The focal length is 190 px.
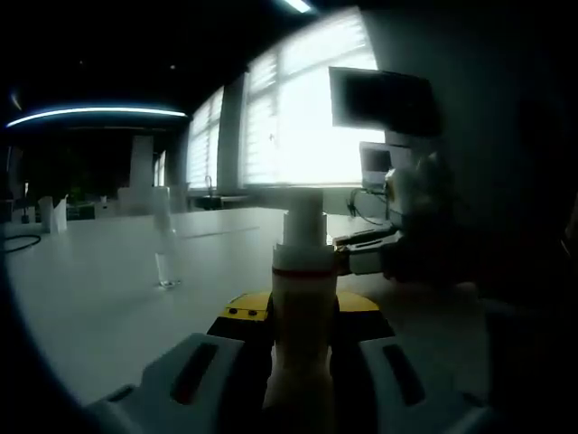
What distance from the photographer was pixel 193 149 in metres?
3.473

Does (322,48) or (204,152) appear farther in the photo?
(204,152)

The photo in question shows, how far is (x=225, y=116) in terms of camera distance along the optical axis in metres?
2.658

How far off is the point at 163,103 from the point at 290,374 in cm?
447.6

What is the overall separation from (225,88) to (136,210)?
3523mm

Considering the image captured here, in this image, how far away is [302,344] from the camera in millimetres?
78

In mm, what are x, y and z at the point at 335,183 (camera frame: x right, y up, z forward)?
(334, 223, 1546)

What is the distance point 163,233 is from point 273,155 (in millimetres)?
1930

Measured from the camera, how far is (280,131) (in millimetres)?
1934

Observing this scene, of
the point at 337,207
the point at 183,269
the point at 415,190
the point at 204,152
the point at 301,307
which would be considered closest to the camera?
the point at 301,307

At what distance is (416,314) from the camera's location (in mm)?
130

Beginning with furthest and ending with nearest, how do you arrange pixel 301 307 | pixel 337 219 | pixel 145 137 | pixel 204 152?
pixel 145 137
pixel 204 152
pixel 337 219
pixel 301 307

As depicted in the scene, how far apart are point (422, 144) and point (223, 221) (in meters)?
1.182

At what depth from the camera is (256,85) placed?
2233mm

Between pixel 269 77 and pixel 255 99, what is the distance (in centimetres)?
37.2

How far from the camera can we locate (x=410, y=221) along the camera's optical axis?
0.165m

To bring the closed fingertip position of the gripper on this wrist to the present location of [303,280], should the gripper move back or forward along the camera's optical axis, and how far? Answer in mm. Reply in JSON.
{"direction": "back", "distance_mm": 46}

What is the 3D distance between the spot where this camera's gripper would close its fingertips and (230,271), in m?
0.154

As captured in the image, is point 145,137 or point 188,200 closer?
point 188,200

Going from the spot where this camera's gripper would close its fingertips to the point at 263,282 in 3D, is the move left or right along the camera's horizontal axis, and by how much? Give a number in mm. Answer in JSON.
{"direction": "left", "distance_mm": 36}

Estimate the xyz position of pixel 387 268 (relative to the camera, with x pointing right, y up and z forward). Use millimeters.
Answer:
(95, -60, 172)

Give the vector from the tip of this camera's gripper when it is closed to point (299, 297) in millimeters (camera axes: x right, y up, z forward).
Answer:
(4, 12, -46)

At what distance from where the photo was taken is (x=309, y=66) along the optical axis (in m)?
1.637

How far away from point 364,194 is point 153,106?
4.182m

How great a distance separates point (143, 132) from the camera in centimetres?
347.7

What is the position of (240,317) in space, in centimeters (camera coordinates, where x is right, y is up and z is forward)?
(-2.6, -5.1, 7.8)

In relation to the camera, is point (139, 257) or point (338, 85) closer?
point (139, 257)
